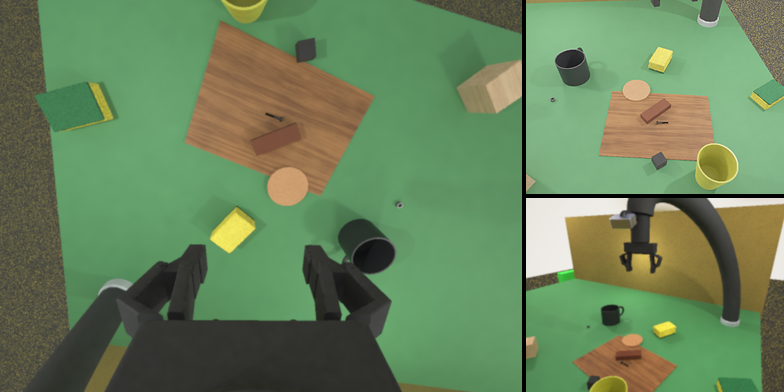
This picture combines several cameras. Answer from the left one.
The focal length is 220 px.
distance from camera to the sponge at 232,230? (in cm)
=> 47.2 cm
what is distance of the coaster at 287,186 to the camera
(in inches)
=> 18.6 in
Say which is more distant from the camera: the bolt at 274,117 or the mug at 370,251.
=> The mug
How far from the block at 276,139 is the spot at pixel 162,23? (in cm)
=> 27.0 cm
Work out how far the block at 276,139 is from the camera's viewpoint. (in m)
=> 0.420 m
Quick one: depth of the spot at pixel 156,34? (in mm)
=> 368 mm
